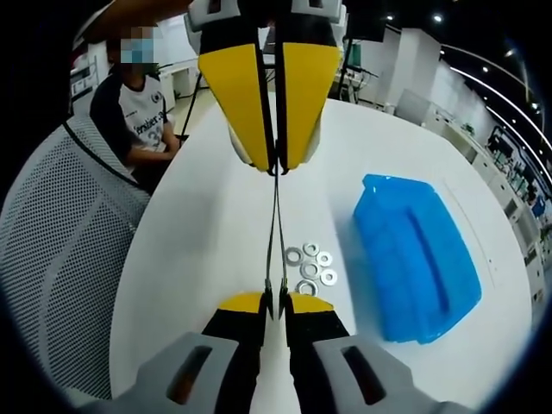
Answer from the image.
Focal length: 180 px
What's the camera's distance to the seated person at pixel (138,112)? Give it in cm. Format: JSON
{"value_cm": 45.2}

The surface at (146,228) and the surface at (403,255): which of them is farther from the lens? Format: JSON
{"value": "surface at (146,228)"}

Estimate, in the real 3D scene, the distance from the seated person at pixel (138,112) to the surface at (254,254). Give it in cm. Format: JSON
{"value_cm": 70.1}

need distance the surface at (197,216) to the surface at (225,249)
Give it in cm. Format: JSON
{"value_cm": 5.3}

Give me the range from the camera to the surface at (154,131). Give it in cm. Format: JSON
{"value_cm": 55.8}

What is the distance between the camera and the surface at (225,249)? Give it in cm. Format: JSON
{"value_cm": 16.2}

